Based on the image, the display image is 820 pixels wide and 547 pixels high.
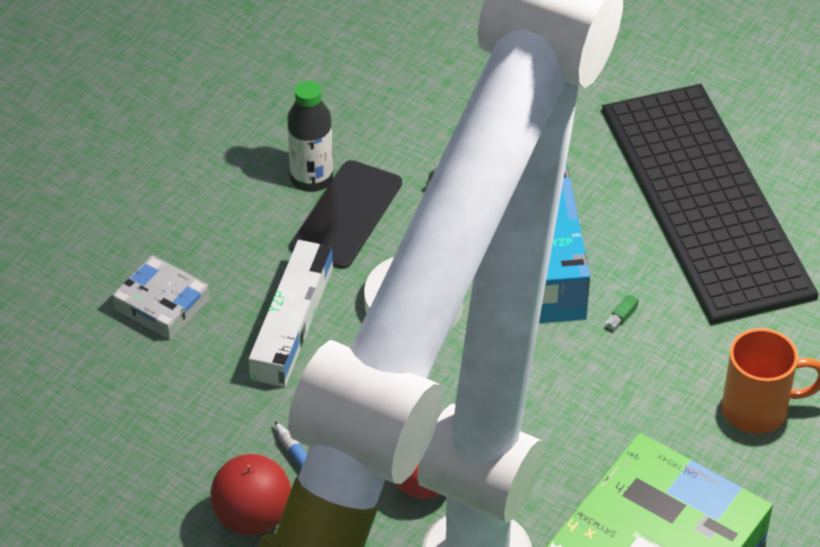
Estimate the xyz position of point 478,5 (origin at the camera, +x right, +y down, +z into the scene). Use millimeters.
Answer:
(88, -342, 2995)

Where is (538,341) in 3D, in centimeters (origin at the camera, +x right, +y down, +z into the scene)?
(14.4, 7.6, 262.6)

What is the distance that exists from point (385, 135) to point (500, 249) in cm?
77.5

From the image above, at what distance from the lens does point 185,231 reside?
2735 mm

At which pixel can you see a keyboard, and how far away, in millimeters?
(709, 204), 2743 millimeters

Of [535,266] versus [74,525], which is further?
[74,525]

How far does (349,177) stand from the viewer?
2.782 m

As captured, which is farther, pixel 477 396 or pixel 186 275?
pixel 186 275

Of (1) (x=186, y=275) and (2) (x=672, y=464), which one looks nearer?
(2) (x=672, y=464)

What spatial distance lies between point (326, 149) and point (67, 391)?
16.64 inches

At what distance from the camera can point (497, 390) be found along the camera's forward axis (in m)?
2.183

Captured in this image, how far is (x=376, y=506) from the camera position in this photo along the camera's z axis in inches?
74.51

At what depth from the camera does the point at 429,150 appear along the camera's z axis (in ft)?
9.261

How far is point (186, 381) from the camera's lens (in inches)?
101.84

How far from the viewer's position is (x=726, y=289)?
2.655 metres

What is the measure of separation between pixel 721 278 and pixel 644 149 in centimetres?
21.8

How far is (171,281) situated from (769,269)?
0.679m

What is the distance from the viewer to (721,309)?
263.8 cm
